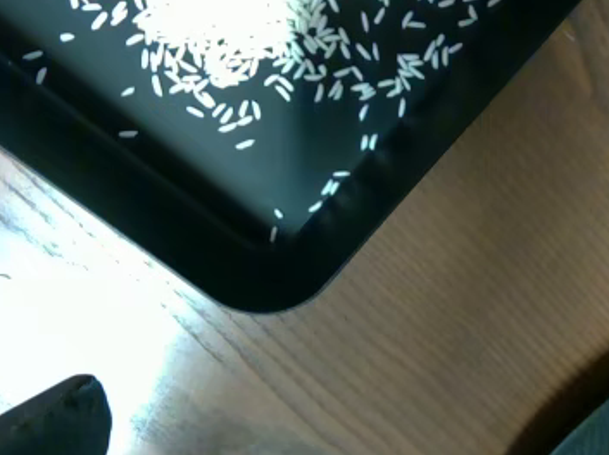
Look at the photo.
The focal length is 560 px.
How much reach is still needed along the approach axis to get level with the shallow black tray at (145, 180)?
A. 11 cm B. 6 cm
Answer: A
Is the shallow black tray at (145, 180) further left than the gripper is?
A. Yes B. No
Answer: A
